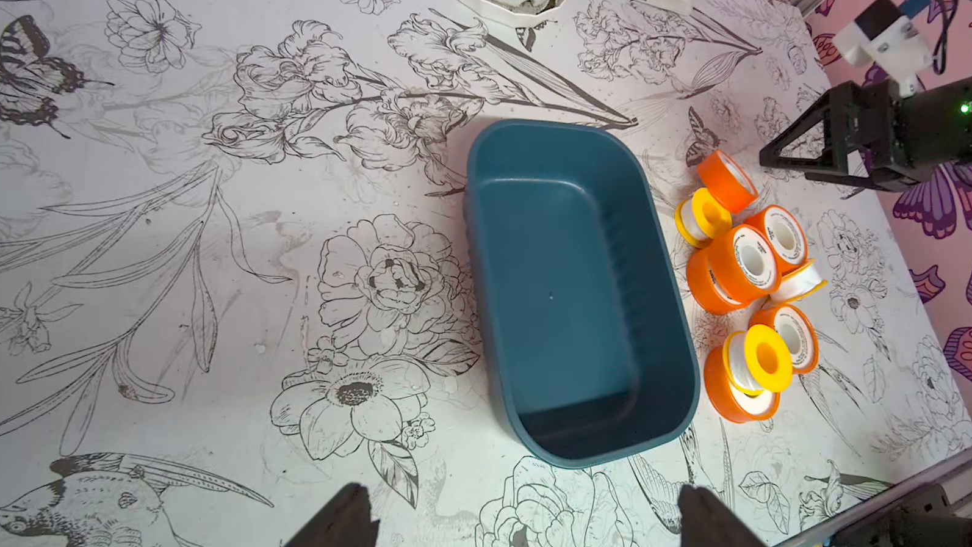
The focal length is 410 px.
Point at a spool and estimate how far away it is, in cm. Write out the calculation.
Position in the image: (729, 185)
Edges: (706, 158), (748, 206)
Apparent size = √((748 - 706)² + (206 - 158)²) = 64 px
Real size ≈ 6.6 cm
Distance = focal length · real size / apparent size = 410 · 6.6 / 64 = 42.3 cm
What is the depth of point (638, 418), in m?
0.34
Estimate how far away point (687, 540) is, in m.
0.09
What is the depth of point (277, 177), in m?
0.31
